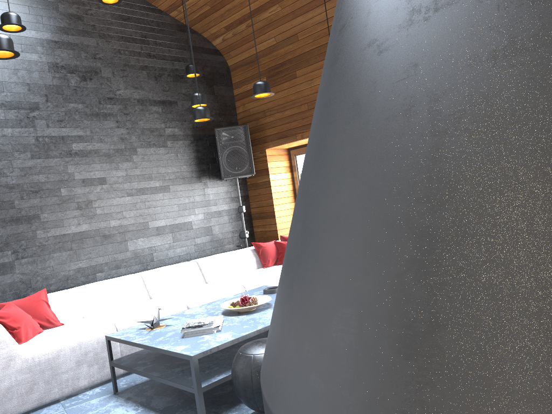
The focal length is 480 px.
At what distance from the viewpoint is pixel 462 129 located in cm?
49

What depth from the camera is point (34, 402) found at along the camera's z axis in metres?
3.35

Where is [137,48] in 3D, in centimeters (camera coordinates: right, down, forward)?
(-175, -200, 606)

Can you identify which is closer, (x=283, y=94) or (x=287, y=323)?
(x=287, y=323)

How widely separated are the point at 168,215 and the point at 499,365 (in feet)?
19.5

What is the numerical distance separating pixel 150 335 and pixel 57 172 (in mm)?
2769

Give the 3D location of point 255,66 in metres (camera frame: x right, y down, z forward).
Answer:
(-0.28, -1.97, 6.71)

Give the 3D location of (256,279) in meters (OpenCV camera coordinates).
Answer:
(-0.21, 0.77, 4.98)

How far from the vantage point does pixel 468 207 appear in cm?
47

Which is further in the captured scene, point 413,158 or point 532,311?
point 413,158

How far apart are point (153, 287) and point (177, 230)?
1.48m

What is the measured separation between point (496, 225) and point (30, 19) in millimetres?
5894

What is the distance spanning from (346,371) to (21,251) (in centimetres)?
514

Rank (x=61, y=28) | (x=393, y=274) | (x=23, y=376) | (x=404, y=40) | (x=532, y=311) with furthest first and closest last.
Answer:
1. (x=61, y=28)
2. (x=23, y=376)
3. (x=404, y=40)
4. (x=393, y=274)
5. (x=532, y=311)

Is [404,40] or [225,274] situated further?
[225,274]

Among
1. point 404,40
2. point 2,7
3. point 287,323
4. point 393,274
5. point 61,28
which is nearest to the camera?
point 393,274

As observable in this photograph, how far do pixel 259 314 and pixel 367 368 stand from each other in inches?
119

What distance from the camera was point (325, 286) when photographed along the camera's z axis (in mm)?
607

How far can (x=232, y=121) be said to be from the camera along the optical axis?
7039mm

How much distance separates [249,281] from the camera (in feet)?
16.1

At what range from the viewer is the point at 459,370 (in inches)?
17.2

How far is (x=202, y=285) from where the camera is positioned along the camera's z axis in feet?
16.6

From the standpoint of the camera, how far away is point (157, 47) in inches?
246
